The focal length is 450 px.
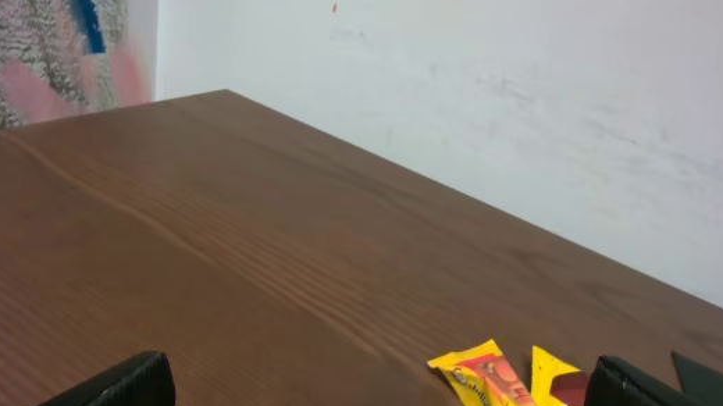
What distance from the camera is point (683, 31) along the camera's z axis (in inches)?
19.55

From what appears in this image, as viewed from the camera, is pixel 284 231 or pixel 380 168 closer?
pixel 284 231

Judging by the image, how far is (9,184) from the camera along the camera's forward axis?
405mm

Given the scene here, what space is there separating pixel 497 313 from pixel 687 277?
0.326 m

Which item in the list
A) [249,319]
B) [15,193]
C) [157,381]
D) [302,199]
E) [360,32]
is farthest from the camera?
[360,32]

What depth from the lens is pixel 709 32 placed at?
486mm

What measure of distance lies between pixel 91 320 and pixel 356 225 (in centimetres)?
26.2

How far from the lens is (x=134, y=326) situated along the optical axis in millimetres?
306

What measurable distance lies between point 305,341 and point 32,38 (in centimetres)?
66.9

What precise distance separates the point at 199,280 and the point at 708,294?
605 mm

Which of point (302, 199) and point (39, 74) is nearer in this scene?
point (302, 199)

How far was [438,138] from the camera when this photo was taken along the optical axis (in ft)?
2.175

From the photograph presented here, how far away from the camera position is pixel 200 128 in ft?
1.997

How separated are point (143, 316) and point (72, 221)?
0.129 metres

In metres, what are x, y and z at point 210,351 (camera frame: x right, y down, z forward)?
(-0.101, 0.100, 0.303)

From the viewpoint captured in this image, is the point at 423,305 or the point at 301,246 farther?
the point at 301,246

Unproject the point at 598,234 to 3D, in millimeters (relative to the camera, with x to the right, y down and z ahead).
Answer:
(321, 42, 597)

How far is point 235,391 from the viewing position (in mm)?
281

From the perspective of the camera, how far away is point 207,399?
272 mm

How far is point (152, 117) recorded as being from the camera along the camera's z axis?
1.970ft

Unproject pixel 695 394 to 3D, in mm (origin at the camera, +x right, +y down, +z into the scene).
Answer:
(295, 169, 379)

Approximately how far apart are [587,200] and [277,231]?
1.353 feet

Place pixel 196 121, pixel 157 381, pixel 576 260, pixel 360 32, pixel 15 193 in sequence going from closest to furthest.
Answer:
pixel 157 381, pixel 15 193, pixel 576 260, pixel 196 121, pixel 360 32
